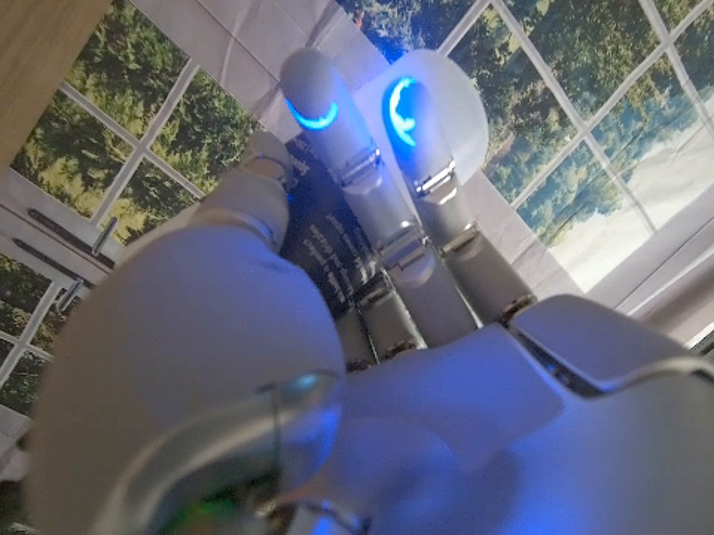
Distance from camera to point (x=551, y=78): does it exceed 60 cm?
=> No.
